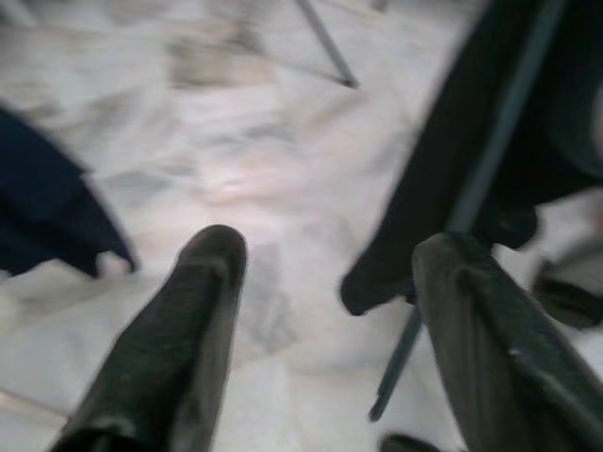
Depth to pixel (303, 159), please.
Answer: 99.1 centimetres
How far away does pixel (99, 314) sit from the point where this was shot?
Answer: 88.2 centimetres
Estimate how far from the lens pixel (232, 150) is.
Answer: 102.0 centimetres
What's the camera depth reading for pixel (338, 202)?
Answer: 93.9 centimetres
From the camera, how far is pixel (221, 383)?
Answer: 7.7 centimetres
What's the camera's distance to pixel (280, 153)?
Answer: 100.4 centimetres
